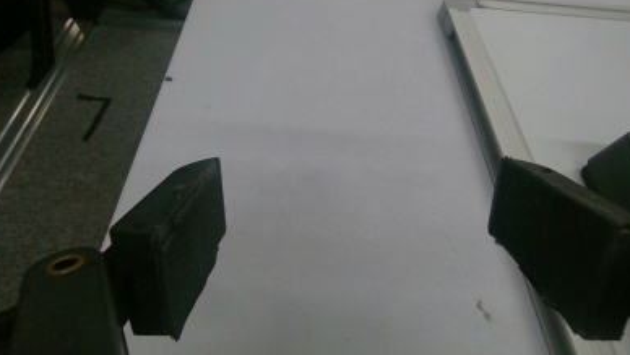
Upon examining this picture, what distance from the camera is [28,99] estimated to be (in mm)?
1057

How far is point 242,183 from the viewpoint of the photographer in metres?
0.162

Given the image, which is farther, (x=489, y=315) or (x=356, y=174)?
(x=356, y=174)

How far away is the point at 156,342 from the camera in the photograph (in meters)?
0.126

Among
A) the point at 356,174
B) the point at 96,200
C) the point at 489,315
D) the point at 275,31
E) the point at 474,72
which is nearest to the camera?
the point at 489,315

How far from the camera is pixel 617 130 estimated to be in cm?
19.1

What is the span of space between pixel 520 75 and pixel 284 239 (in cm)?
17.2

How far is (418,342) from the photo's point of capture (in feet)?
0.434

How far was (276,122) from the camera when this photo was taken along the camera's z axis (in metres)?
0.182

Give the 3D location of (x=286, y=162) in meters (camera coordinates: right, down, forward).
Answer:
(-0.014, -0.007, 0.170)

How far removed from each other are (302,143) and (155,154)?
2.77 inches

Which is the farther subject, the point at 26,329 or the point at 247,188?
the point at 247,188

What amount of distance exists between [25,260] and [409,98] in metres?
0.986

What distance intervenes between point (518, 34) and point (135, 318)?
0.264m

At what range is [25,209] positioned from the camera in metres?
0.885

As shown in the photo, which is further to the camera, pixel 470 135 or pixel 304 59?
pixel 304 59

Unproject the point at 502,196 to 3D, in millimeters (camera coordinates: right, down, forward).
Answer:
(51, 5, 95)

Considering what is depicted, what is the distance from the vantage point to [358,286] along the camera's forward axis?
0.465 ft

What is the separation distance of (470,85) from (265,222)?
0.466 feet

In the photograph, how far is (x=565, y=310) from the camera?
2.92 inches

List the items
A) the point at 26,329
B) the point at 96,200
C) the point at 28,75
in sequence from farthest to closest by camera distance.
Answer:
the point at 28,75
the point at 96,200
the point at 26,329

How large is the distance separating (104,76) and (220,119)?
1.190 m

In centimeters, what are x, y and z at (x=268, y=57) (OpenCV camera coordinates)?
(-2.7, -7.1, 20.7)
